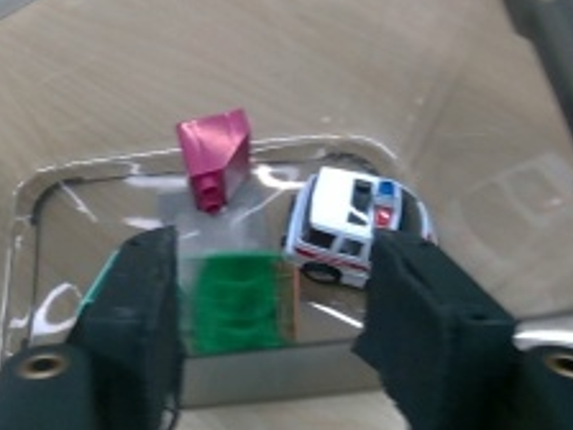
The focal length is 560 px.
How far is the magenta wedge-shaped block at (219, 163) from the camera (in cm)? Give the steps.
Real span ≈ 4.0 cm
Edges: (209, 115), (228, 200)
Span in the image = √((228 - 209)² + (200 - 115)²) = 87 px
Distance from the camera = focal length · real span / span in the image = 560 · 4.0 / 87 = 25.7 cm
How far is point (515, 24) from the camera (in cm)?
17.8
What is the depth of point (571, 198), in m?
0.16
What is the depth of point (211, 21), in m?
0.33
